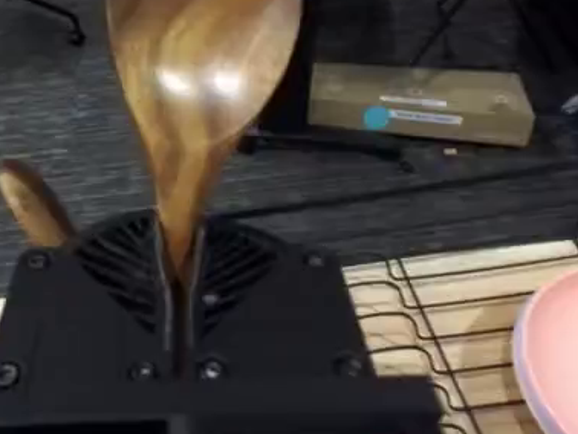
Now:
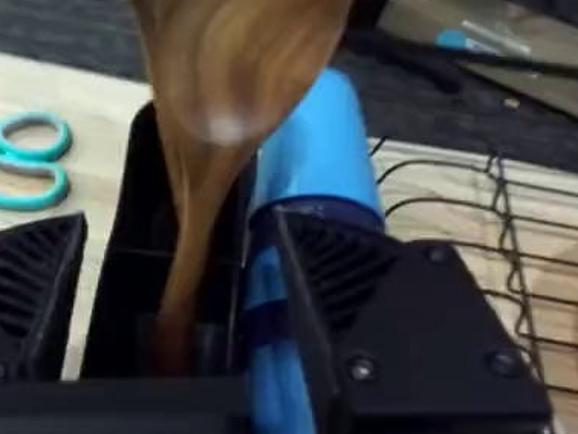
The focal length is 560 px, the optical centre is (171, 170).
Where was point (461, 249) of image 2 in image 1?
[390, 349]
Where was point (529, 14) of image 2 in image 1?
[434, 73]
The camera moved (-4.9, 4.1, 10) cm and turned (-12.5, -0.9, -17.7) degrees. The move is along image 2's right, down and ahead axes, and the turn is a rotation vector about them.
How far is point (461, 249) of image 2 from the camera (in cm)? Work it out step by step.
Match in image 1: (390, 349)
Lens distortion: small
Corrected for the turn = (390, 349) rotated by (12.5, 0.9, 17.7) degrees = (344, 279)
Shift in x = 344 − 461 = -117 px
Pixels from centre = 344 − 171 = 173 px
Depth = (focal length × move right − pixels from centre × move ahead) ÷ shift = (560 × (-4.9) − 173 × 10) ÷ (-117) = (-2744 − 1730) ÷ (-117) = -4474 ÷ (-117) = 38.2 cm
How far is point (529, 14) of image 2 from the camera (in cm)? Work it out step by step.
Match in image 1: (434, 73)
Lens distortion: small
Corrected for the turn = (434, 73) rotated by (12.5, 0.9, 17.7) degrees = (495, 35)
Shift in x = 495 − 529 = -34 px
Pixels from centre = 495 − 171 = 324 px
Depth = (focal length × move right − pixels from centre × move ahead) ÷ shift = (560 × (-4.9) − 324 × 10) ÷ (-34) = (-2744 − 3240) ÷ (-34) = -5984 ÷ (-34) = 176.0 cm
